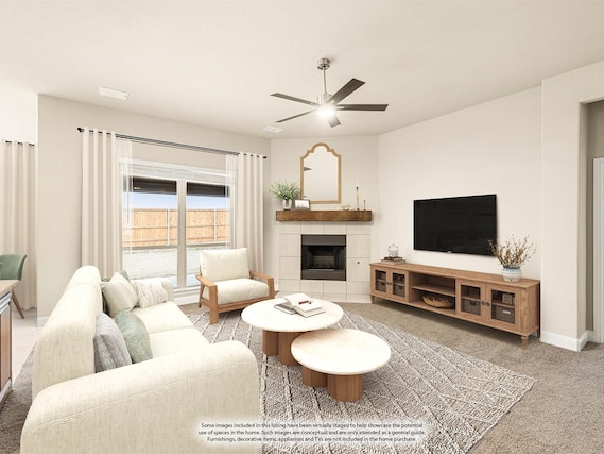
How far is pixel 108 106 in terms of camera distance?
3.88m

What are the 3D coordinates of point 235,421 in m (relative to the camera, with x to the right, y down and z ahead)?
(-0.28, 0.81, 1.28)

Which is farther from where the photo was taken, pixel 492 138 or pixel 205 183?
pixel 205 183

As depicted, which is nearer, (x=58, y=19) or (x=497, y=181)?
(x=58, y=19)

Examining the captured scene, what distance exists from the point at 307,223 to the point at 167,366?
13.0ft

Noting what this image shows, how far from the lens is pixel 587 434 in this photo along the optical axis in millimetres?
1703

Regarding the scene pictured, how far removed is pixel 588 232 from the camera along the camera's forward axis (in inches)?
115

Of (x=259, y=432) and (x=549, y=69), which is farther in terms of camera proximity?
(x=549, y=69)

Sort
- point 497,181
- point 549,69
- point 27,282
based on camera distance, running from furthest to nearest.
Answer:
1. point 27,282
2. point 497,181
3. point 549,69

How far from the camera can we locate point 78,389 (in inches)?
41.8

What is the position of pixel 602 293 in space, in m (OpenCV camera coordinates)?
(2.95, 0.66, 2.90)

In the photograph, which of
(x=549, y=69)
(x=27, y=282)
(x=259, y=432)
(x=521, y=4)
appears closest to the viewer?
(x=259, y=432)

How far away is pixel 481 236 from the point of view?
11.9ft

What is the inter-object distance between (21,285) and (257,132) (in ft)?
12.4

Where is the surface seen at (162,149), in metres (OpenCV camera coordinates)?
(-1.93, -1.08, 4.32)

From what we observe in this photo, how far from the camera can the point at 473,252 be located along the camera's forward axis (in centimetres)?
369

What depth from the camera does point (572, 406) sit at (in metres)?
1.95

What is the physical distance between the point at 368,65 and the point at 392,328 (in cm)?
274

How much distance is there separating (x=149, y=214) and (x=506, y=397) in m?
4.46

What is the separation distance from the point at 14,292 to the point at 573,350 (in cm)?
629

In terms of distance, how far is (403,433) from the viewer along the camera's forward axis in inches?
68.9

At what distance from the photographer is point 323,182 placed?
507 centimetres

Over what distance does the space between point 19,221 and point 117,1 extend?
11.6 feet
